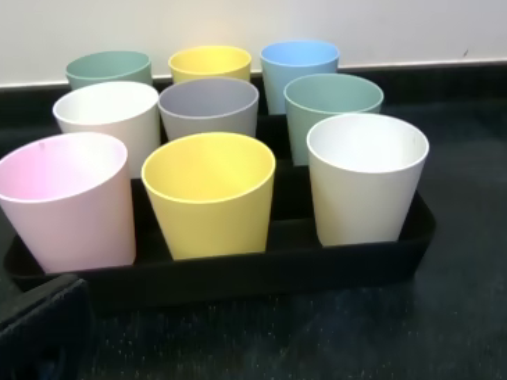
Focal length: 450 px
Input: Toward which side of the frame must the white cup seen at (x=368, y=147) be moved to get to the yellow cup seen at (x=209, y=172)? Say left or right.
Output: Left.
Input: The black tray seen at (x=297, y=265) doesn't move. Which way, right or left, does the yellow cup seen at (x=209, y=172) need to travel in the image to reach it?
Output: Right.
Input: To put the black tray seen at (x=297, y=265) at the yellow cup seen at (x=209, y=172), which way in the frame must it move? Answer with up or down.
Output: Up.
